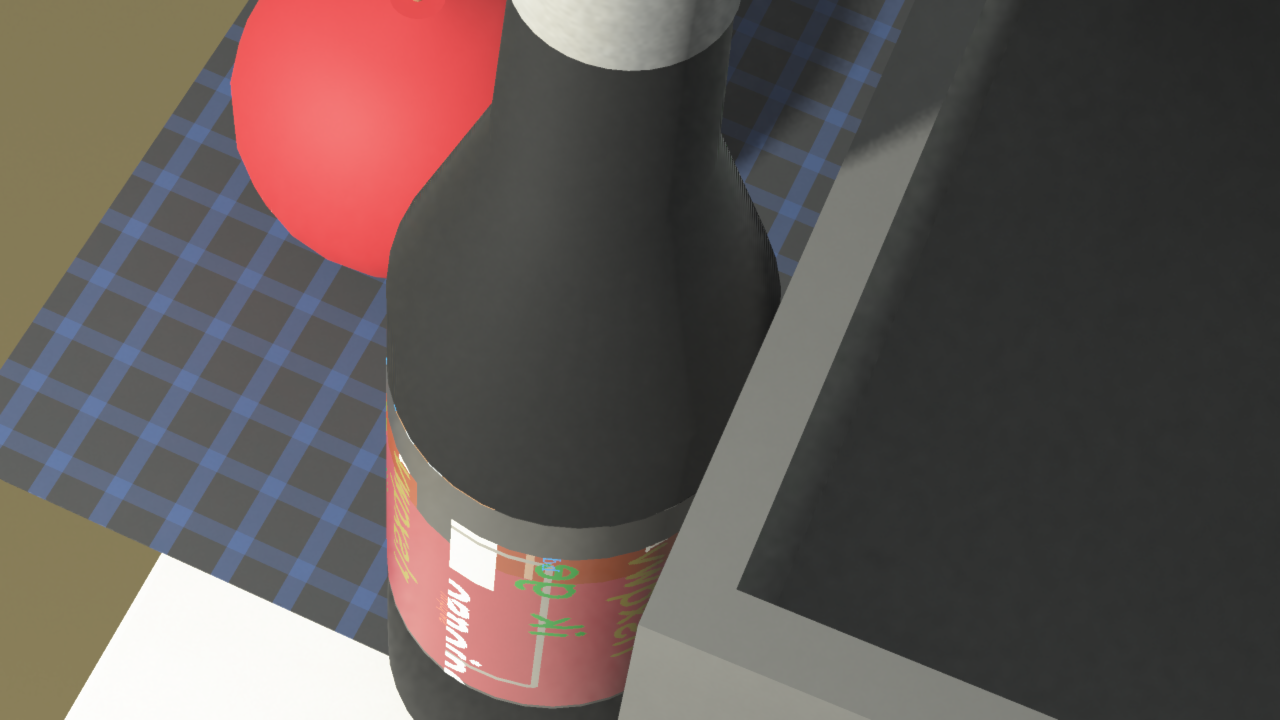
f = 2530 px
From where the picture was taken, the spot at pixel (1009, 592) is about 0.52 metres away.
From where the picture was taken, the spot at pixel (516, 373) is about 0.36 metres away.
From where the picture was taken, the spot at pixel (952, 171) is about 0.54 metres away.
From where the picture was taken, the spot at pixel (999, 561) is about 0.52 metres away.
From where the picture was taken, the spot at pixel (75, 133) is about 1.54 metres away.
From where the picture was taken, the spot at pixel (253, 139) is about 0.50 metres away.
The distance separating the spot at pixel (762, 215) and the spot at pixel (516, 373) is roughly 0.20 metres.
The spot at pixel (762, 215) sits 0.56 metres from the camera.
